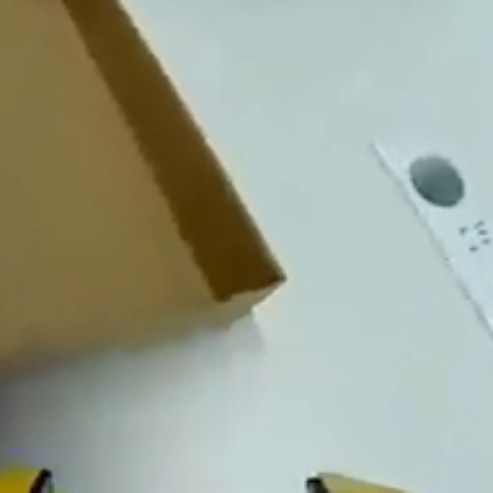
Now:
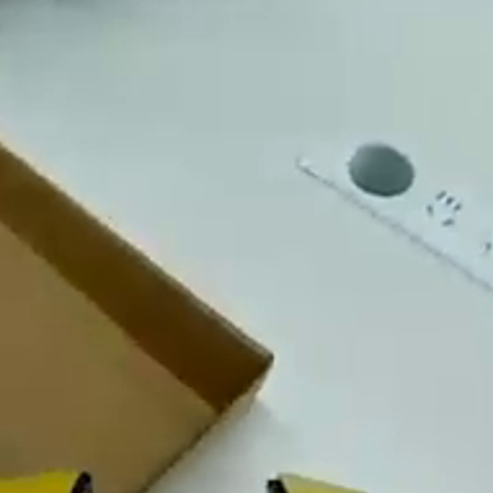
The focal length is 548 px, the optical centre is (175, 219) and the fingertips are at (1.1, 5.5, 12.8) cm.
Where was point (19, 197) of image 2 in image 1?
[128, 69]
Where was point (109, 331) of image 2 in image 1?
[156, 200]
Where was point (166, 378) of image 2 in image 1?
[186, 255]
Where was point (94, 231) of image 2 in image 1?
[181, 120]
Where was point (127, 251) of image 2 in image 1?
[202, 147]
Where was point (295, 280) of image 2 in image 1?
[329, 234]
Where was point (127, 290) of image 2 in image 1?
[187, 176]
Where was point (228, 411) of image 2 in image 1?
[225, 302]
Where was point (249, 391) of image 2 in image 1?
[251, 294]
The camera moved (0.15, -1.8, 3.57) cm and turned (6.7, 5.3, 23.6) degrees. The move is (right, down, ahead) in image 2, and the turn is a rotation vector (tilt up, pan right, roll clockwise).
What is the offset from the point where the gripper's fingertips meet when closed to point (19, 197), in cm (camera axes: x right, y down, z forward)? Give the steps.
In image 1: (128, 69)
Lens distortion: too large to triangulate
Depth by eye ≈ 29.0 cm
Right of the camera ≈ -8.5 cm
Down from the camera ≈ -1.2 cm
From the fingertips = (right, down, depth) − fingertips = (-8.5, -1.2, 29.0) − (1.1, 5.5, 12.8) = (-9.6, -6.7, 16.2) cm
Between the fingers? no
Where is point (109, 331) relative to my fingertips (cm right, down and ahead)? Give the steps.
In image 1: (156, 200)
Lens distortion: small
Without the rotation = (156, 200) rotated by (-6.7, -5.3, -23.6) degrees = (113, 282)
Shift in y = 282 − 331 = -49 px
Pixels from centre = 282 − 219 = 63 px
Depth = (focal length × move down − pixels from centre × move ahead) ÷ shift = (548 × (-1.8) − 63 × 3.57) ÷ (-49) = (-986.4 − 224.91) ÷ (-49) = -1211.31 ÷ (-49) = 24.7 cm
Right of the camera = (x − centre x) × depth ÷ focal length = (109 − 175) × 24.7 ÷ 548 = -3.0 cm
Down from the camera = (y − centre y) × depth ÷ focal length = (331 − 219) × 24.7 ÷ 548 = 5.0 cm
From the fingertips = (right, down, depth) − fingertips = (-3.0, 5.0, 24.7) − (1.1, 5.5, 12.8) = (-4.1, -0.5, 11.9) cm
Between the fingers? no
